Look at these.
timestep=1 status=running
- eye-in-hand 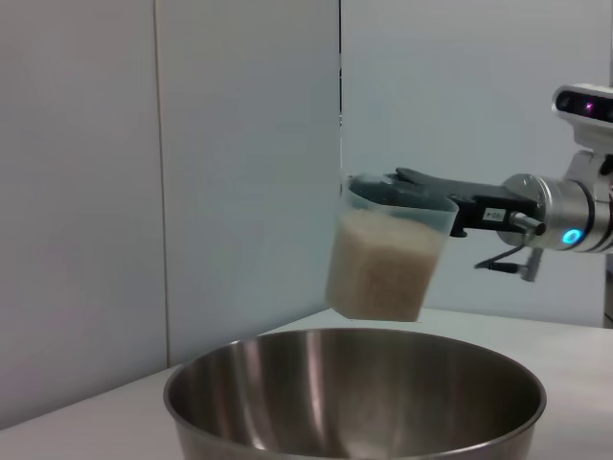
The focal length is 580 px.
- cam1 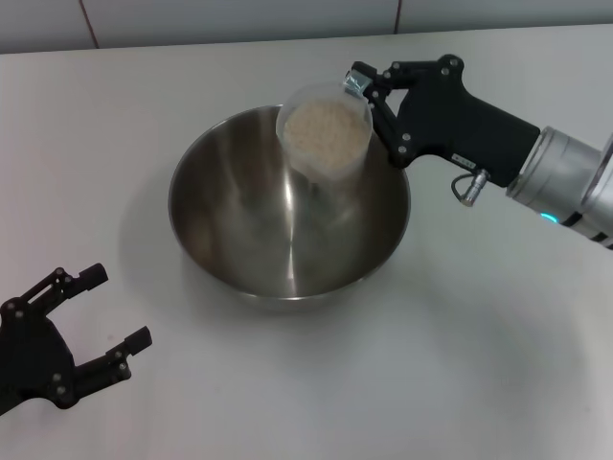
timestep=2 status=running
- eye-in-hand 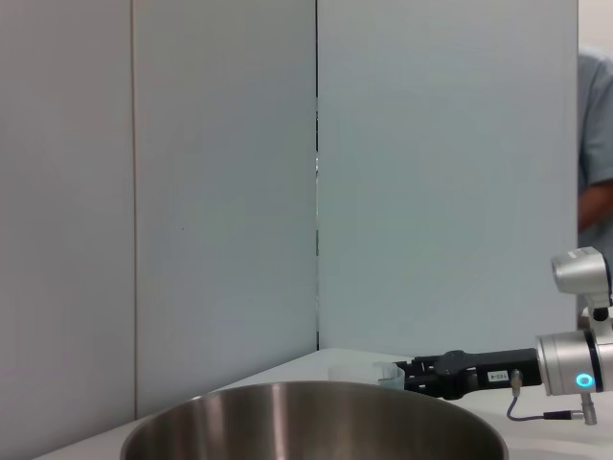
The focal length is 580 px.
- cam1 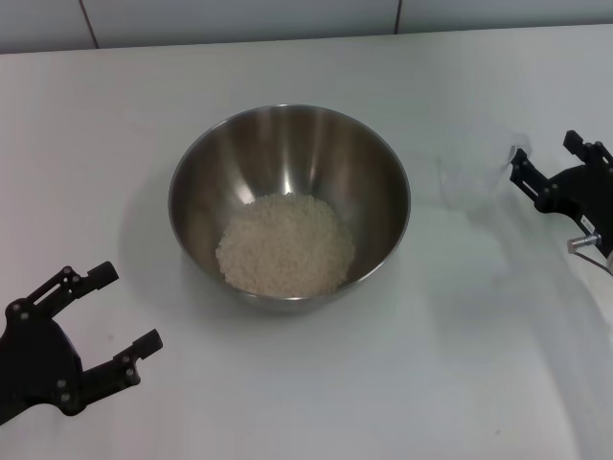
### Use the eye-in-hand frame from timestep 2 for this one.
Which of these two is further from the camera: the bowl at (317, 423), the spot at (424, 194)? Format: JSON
{"answer": "spot at (424, 194)"}

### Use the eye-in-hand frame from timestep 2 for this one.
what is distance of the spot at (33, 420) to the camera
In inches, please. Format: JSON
{"answer_in": 21.7}

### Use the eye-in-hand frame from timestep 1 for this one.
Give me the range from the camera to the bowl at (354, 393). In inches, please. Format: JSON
{"answer_in": 17.3}

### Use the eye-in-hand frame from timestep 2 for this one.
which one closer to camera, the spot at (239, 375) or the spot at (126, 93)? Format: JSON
{"answer": "spot at (126, 93)"}

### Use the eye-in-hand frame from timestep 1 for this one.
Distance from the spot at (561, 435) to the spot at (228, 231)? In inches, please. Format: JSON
{"answer_in": 17.3}

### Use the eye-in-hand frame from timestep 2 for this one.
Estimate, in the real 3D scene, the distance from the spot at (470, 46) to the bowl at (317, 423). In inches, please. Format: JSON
{"answer_in": 24.6}

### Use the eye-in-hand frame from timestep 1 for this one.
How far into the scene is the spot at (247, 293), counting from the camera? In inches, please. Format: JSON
{"answer_in": 30.8}

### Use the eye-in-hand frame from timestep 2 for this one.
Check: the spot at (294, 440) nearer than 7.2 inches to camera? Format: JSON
{"answer": false}

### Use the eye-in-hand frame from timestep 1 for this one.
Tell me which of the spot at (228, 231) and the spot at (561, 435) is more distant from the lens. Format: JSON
{"answer": "spot at (228, 231)"}

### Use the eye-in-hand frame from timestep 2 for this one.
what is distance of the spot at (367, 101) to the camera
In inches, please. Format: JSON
{"answer_in": 36.7}

